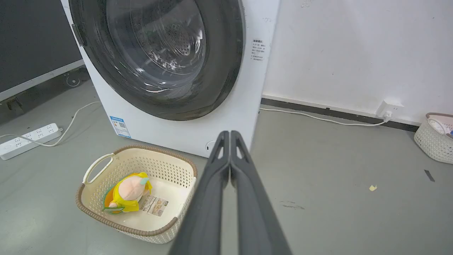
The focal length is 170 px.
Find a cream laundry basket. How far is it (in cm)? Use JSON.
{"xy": [170, 169], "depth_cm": 60.4}
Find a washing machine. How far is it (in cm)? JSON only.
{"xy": [175, 52], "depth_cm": 51.7}
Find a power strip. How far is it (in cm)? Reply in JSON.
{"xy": [43, 132], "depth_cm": 79.6}
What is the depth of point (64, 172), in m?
0.663
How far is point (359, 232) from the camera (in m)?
0.536
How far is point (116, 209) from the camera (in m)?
0.468
